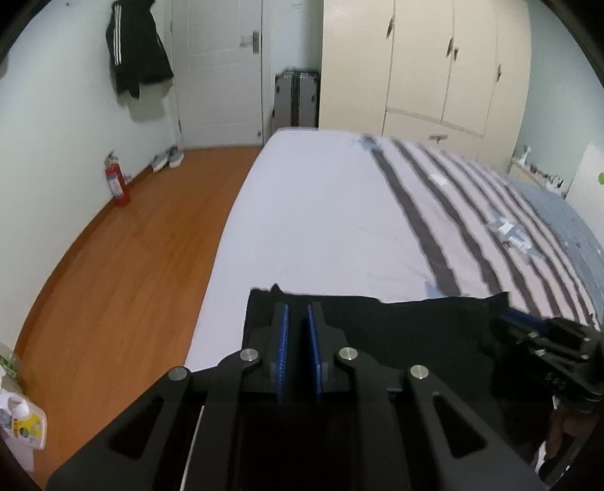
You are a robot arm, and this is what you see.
Camera-wise, the grey-striped cover at 472,212 or the spot at pixel 370,105, which is closer?
the grey-striped cover at 472,212
Tell me how far it is between the red fire extinguisher at 118,185 and the bed at 321,212.
142.9 cm
What's the camera's distance to the bed at 321,212?
36.3 cm
